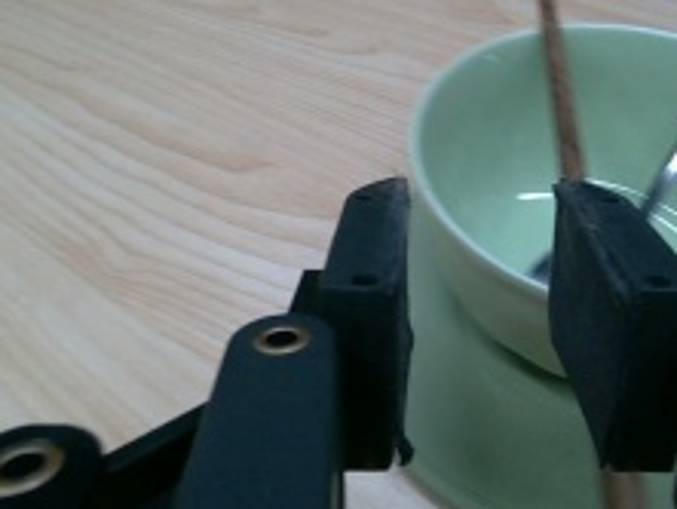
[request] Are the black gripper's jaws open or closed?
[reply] open, with a gap between them
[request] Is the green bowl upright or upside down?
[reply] upright
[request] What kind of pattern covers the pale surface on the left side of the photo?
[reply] wood grain
[request] Distance of point (356, 121) from the lens?
[reply] 0.300 m
[request] What depth would a depth sensor at the camera report for the chopstick seen at (559, 78)?
[reply] 0.214 m
